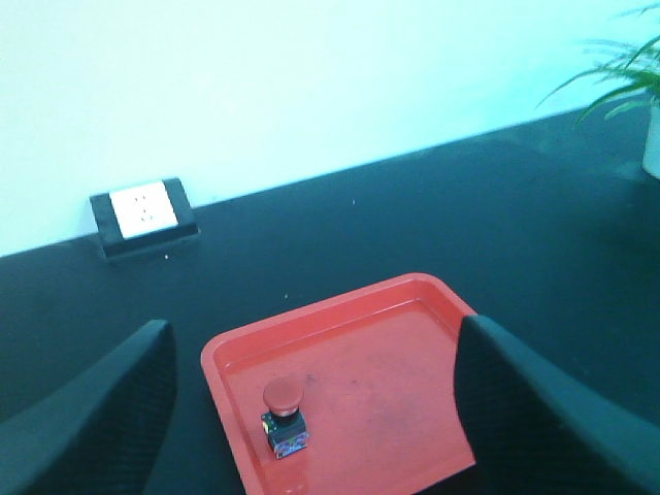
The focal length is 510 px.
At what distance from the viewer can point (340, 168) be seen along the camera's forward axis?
103.8 centimetres

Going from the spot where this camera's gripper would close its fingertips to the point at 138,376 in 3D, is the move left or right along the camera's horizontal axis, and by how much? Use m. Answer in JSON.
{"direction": "left", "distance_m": 0.034}

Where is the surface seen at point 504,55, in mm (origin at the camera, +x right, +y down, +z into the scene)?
(396, -363, 1097)

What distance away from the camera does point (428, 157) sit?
1081 mm

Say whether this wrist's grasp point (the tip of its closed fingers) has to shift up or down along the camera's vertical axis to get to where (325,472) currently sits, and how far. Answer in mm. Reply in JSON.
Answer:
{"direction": "down", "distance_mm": 205}

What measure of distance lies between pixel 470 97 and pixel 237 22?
55.4 cm

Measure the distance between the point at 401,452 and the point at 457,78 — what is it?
800 mm

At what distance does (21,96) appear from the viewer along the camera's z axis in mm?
714

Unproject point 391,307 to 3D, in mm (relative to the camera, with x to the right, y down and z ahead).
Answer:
(96, 111, 683)

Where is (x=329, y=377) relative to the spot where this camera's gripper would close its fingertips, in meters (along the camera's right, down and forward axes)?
(0.011, 0.145, 0.463)

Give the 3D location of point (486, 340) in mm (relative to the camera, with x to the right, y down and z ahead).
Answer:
(34, 23, 104)

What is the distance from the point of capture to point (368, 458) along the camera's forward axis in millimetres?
500

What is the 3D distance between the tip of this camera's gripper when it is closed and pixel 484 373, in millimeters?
37

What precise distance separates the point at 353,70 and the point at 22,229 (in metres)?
0.617

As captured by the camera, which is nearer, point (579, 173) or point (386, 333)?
point (386, 333)

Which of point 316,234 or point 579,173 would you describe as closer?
point 316,234

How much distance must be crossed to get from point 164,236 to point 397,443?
0.490 metres

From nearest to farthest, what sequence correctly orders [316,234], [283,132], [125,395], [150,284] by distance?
[125,395] < [150,284] < [316,234] < [283,132]

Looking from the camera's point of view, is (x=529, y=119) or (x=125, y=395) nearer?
(x=125, y=395)

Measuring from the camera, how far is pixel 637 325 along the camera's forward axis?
2.145 feet

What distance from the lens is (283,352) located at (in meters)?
0.619

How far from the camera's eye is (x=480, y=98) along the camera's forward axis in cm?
112.6

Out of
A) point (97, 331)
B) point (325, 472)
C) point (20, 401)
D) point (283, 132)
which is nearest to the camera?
point (325, 472)

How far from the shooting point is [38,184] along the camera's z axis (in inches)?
30.77

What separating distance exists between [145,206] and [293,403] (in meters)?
0.482

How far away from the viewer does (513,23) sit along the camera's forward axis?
1.065 meters

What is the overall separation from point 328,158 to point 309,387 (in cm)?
54.1
